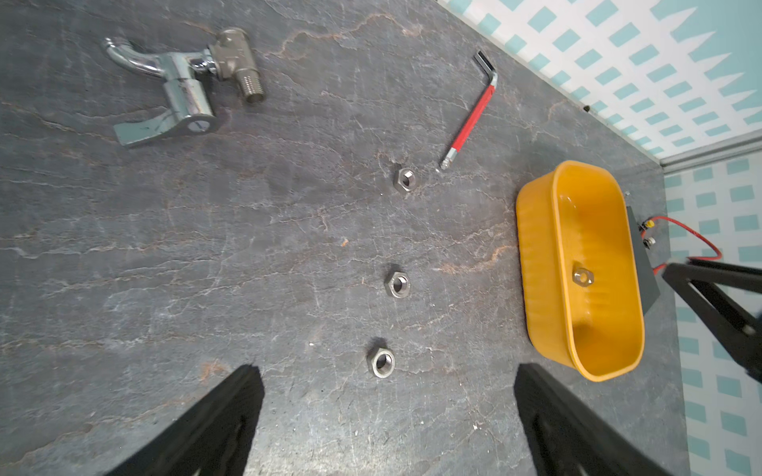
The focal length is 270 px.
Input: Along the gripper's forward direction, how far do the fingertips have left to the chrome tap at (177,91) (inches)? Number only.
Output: 6.2
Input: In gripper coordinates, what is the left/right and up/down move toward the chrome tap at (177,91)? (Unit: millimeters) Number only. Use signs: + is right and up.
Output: [-152, 86]
